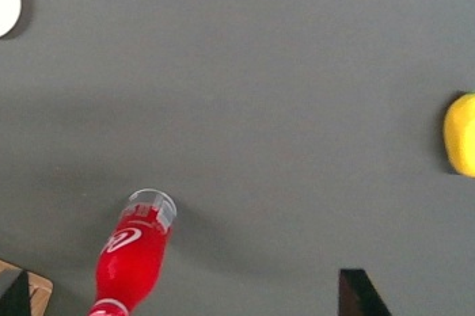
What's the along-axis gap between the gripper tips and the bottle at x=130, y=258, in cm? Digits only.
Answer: 25.2
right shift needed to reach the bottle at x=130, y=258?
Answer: no
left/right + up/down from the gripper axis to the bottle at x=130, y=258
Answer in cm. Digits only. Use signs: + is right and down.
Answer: -5.6, 10.7
